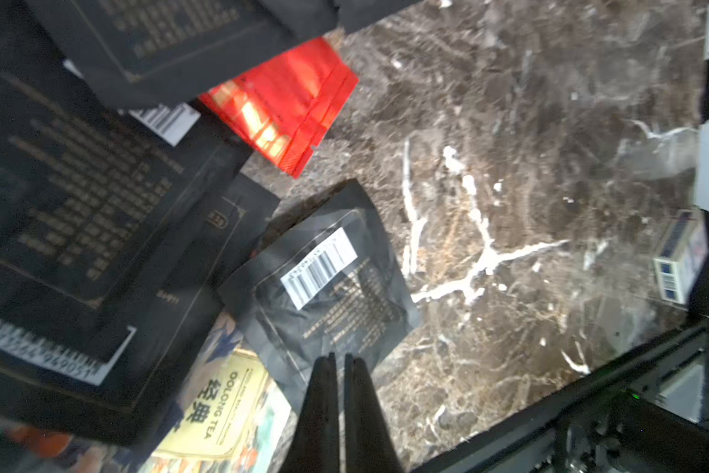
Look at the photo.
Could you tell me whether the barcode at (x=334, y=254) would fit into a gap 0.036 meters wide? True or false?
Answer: true
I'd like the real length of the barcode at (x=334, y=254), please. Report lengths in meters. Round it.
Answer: around 0.04 meters
